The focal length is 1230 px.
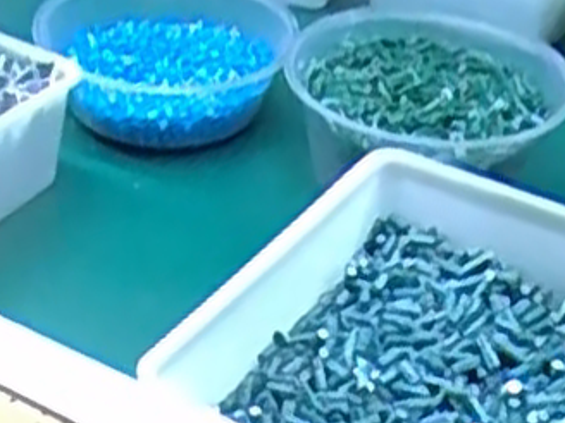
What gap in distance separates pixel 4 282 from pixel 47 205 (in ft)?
0.16

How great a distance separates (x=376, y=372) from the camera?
0.50 m

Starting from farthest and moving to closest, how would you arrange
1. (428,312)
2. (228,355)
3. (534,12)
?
(534,12) → (428,312) → (228,355)

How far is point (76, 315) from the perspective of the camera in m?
0.70

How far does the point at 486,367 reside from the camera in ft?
1.68

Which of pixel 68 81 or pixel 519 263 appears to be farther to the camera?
pixel 68 81

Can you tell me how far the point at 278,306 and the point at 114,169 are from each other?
208 mm

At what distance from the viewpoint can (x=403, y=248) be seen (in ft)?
1.88

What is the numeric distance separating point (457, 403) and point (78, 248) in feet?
0.90

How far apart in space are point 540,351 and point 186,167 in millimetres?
264

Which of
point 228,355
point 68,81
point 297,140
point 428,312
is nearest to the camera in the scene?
point 228,355

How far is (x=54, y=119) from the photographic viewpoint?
25.52 inches

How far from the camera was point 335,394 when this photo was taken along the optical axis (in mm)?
491

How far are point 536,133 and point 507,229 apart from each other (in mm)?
87

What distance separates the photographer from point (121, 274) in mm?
708

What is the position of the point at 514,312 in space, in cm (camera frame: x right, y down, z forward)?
(10.0, 4.4, 54.2)

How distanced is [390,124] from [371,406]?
7.83 inches

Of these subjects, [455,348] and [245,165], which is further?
[245,165]

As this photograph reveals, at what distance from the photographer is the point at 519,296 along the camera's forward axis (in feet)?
1.80

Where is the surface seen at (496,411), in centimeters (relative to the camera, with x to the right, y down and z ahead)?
(8.4, 7.9, 49.3)

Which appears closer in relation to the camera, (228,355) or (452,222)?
(228,355)

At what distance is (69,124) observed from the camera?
0.66 m

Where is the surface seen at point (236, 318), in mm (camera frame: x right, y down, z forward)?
(-18, 43, 485)
